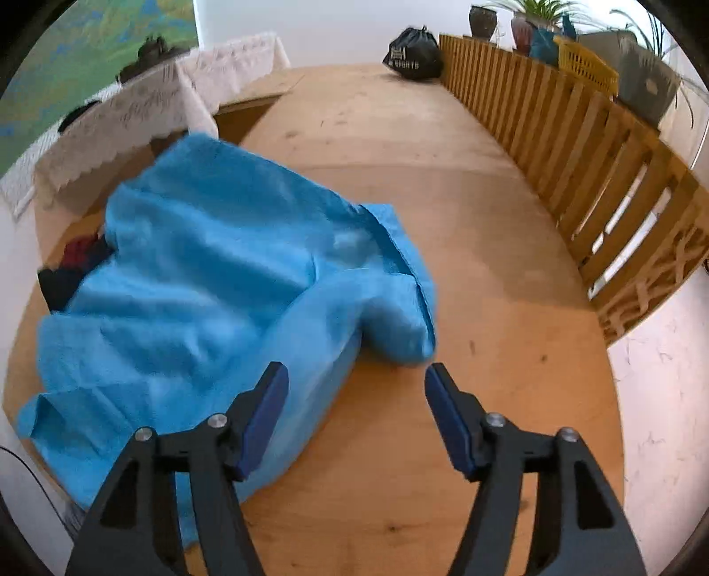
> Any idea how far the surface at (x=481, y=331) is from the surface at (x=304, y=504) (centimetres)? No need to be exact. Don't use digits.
twenty-five centimetres
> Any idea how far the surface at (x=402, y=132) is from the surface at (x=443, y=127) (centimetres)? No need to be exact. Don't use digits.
twelve centimetres
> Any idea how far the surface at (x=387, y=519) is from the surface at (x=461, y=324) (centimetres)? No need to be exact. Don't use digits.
twenty-one centimetres
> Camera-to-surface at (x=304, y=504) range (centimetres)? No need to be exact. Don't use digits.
eighteen centimetres
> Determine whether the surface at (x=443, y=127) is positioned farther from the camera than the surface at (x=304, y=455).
yes
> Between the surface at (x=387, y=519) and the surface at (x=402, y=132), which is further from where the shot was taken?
the surface at (x=402, y=132)
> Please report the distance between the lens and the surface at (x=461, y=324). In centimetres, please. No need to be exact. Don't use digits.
twenty-seven centimetres
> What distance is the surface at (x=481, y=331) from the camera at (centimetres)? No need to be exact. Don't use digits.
twenty-six centimetres
